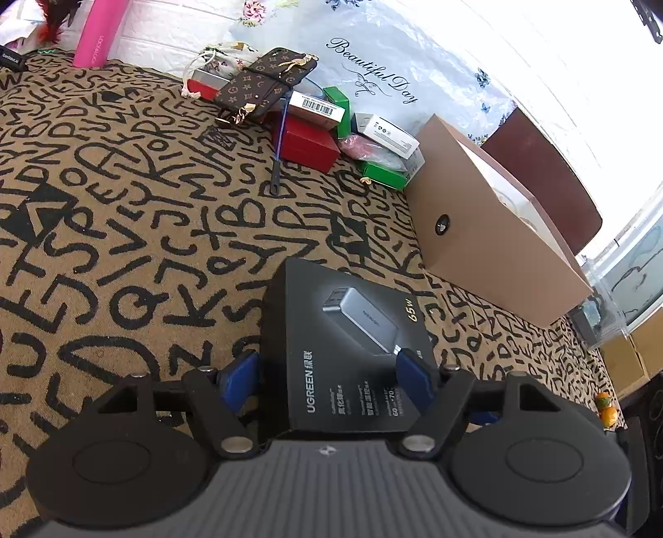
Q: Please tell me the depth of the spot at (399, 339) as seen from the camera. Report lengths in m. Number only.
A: 0.168
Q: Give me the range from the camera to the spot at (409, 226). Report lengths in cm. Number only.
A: 37.6
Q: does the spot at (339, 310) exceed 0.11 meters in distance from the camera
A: Yes.
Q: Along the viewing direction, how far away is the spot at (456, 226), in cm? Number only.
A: 31.0
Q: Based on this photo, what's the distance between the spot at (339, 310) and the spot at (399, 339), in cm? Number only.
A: 4.1
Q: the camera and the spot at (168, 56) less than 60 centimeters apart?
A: Yes.
